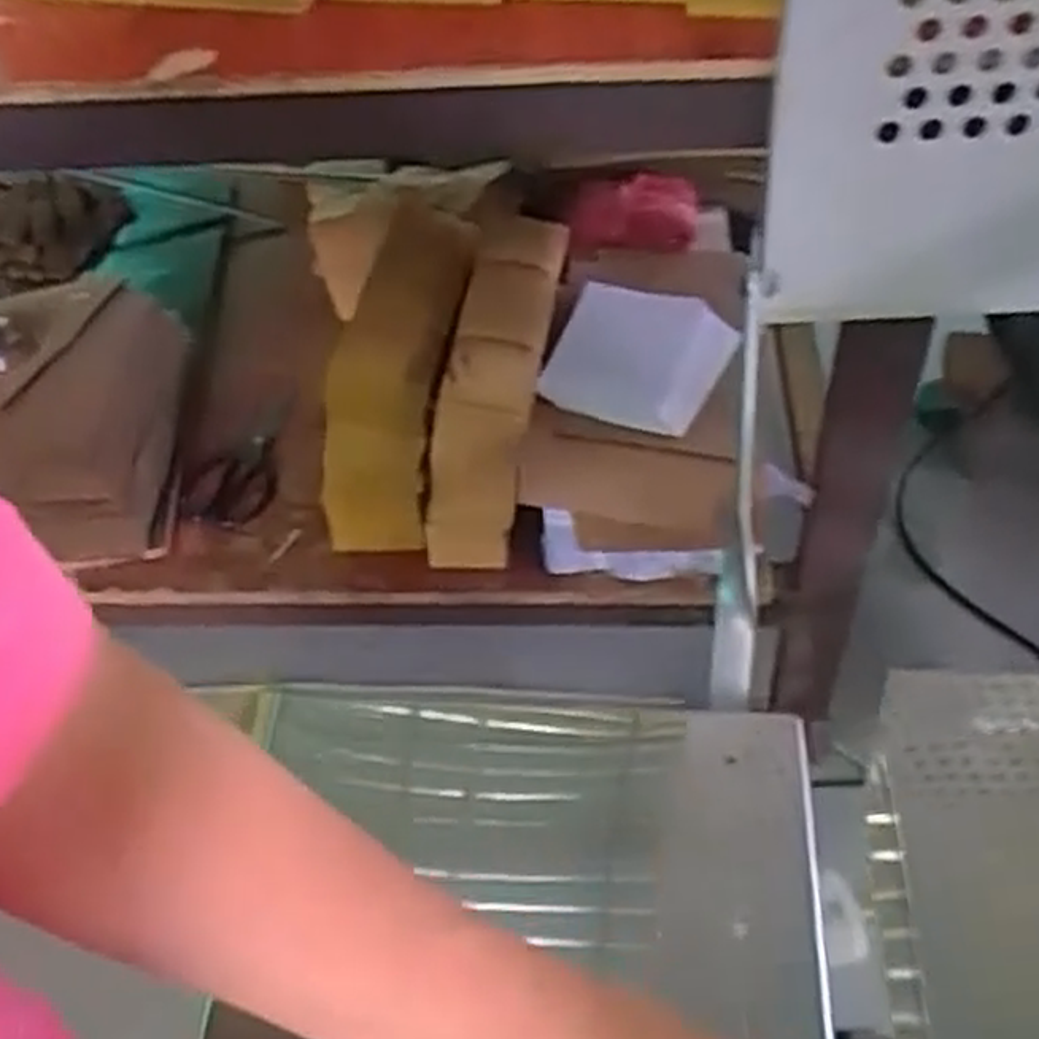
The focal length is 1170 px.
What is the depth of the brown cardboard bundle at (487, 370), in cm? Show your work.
Edge pixels: (523, 217), (453, 570)
Real size ≈ 34.5 cm
Size in the image = √((523 − 453)² + (570 − 217)²) = 360 px
Depth = focal length × real size / size in the image = 1170 × 34.5 / 360 = 112.1 cm
